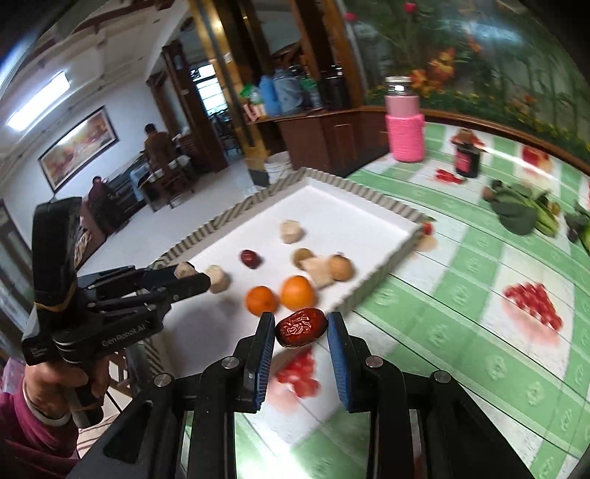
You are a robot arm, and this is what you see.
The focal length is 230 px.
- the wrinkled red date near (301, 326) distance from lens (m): 0.111
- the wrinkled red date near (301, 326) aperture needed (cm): 1.8
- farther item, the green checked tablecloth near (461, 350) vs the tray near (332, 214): tray
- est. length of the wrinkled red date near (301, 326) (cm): 2.7
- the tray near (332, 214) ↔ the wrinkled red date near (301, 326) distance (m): 0.235
